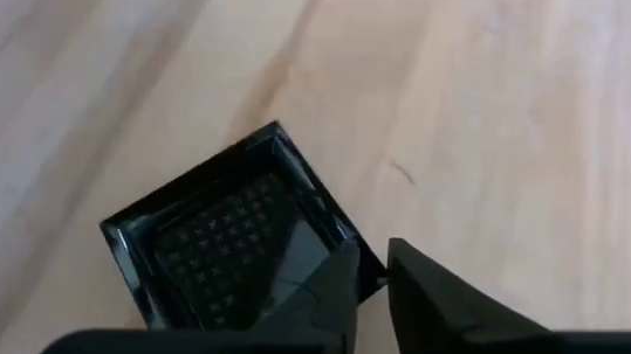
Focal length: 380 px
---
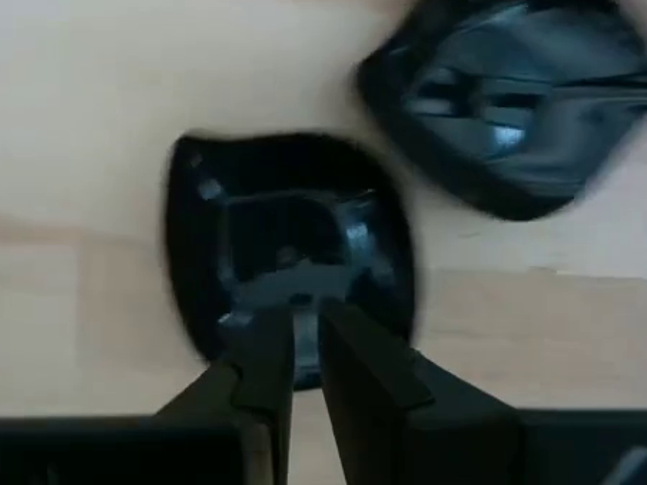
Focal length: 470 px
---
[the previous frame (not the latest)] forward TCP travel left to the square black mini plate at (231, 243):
0.5 inches
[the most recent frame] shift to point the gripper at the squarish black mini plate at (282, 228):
0.1 inches to the left, 0.1 inches up
